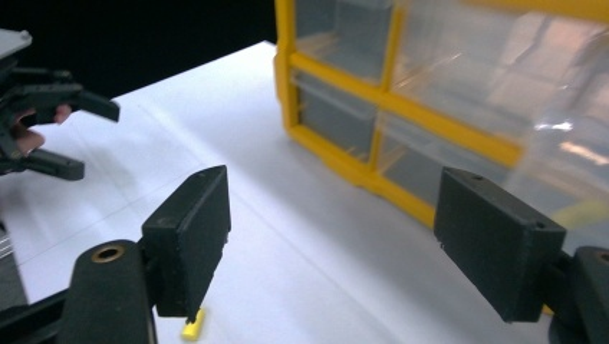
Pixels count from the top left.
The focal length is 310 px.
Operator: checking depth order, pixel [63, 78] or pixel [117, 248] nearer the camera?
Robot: Pixel [117, 248]
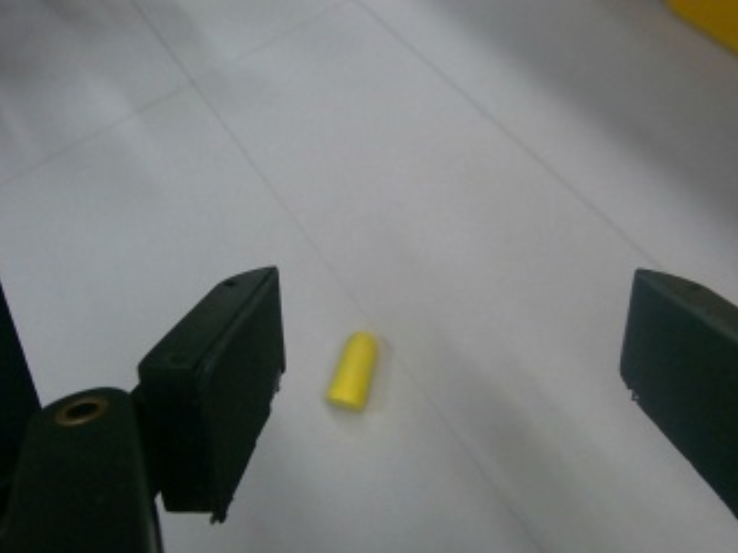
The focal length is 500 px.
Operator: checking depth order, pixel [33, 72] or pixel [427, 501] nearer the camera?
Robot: Pixel [427, 501]
